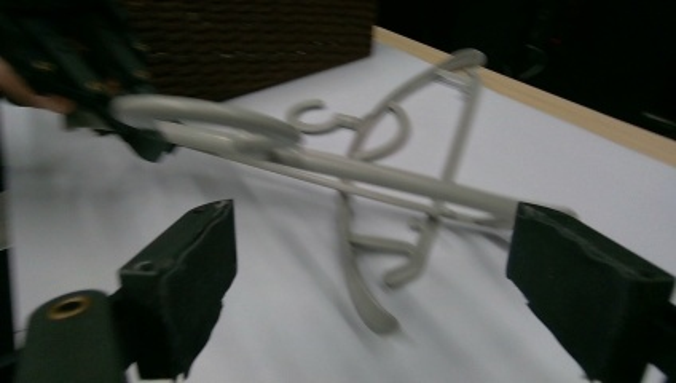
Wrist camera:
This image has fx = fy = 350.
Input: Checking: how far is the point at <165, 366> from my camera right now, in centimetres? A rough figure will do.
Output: About 7 centimetres.
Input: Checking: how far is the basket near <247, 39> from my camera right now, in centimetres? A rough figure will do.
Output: About 39 centimetres.
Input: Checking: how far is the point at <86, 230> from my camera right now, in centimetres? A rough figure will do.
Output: About 28 centimetres.
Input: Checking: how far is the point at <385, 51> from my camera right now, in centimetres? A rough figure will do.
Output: About 53 centimetres.
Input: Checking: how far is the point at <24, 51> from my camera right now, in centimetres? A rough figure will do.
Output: About 18 centimetres.
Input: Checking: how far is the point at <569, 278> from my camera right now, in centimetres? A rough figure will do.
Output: About 8 centimetres.
